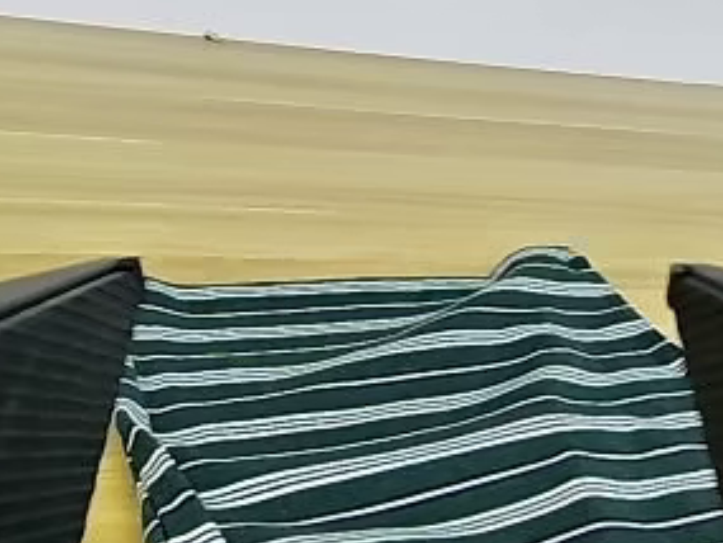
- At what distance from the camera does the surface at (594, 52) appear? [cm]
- Approx. 87.2 centimetres
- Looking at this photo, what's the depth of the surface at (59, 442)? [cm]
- Approx. 8.1 centimetres
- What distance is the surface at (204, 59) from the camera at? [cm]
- Approx. 71.6 centimetres
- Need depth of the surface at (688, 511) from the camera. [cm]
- Approx. 28.4 centimetres
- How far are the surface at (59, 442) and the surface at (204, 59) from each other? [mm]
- Approx. 682 millimetres
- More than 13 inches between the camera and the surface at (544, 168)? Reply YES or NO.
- YES
